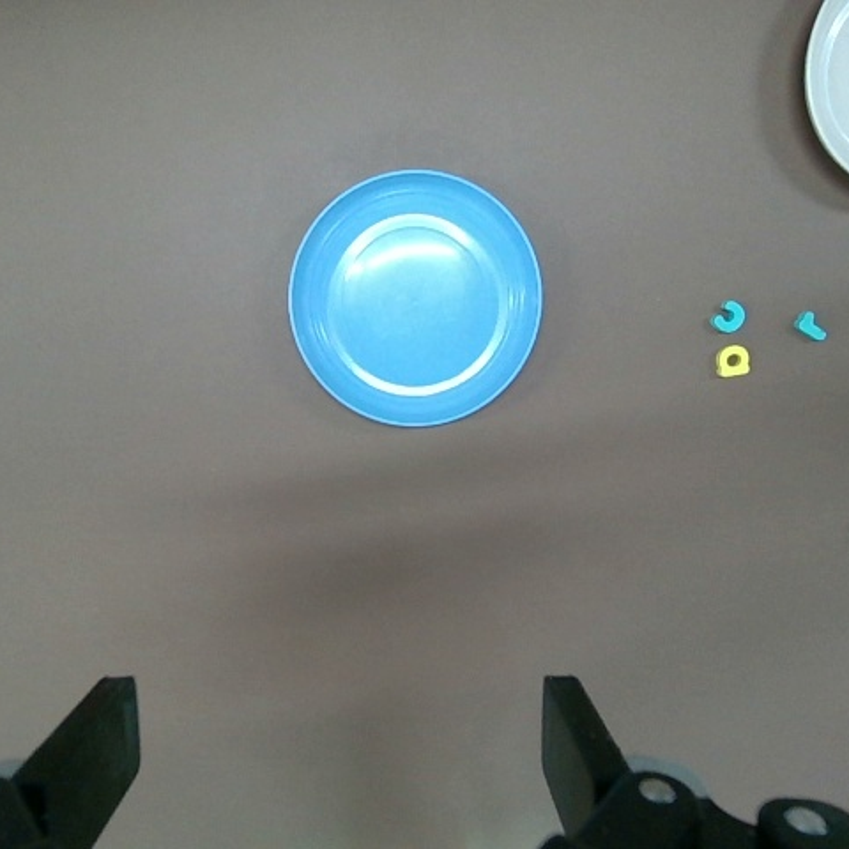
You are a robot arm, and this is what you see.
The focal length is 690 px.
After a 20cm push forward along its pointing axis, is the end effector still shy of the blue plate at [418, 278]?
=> Yes.
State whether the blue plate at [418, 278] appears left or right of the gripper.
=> Right.
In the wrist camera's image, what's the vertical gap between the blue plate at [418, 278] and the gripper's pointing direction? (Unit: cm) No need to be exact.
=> 15cm up.
